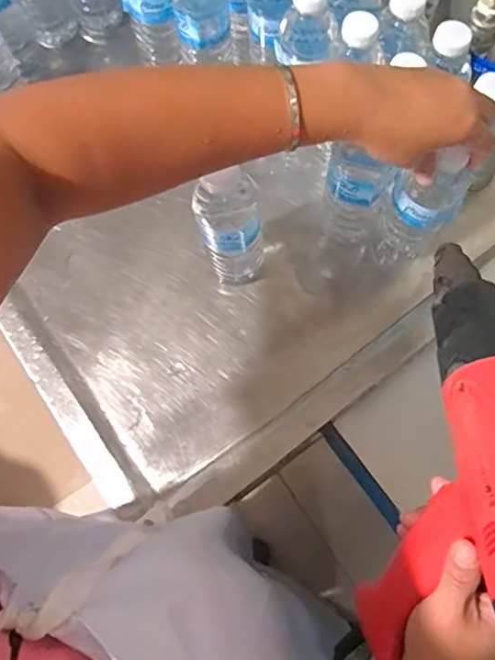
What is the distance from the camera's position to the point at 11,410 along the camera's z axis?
1496 mm

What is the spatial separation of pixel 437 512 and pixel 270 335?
0.850ft

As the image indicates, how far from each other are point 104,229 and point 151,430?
0.759 ft

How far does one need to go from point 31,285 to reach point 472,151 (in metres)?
0.439

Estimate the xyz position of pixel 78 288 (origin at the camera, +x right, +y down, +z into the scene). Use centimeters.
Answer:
(-17.4, -4.4, 59.7)

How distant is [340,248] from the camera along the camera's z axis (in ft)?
1.982

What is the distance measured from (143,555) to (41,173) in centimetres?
19.9

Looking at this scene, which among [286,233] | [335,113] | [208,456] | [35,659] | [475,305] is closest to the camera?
[35,659]

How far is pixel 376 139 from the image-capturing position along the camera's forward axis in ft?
1.192

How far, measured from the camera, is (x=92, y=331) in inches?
22.77

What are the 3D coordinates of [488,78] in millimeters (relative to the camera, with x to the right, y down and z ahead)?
(199, -208, 449)

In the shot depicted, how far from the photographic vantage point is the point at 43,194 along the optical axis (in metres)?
0.300

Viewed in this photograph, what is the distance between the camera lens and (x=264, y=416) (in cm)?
54.1

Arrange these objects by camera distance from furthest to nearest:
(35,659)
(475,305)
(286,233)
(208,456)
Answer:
(286,233), (208,456), (475,305), (35,659)

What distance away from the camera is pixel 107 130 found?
29.6 centimetres

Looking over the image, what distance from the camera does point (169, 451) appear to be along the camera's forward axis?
53.6 centimetres

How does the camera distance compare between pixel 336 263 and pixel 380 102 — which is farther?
pixel 336 263

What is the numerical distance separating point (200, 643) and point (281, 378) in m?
0.308

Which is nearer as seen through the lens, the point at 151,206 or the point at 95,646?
the point at 95,646

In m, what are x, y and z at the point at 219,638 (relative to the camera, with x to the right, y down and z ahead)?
(-0.014, 0.158, 0.301)

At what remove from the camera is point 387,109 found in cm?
35.2

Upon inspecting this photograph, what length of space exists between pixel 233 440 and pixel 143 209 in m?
0.282

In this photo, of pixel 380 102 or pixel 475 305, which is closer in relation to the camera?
pixel 380 102
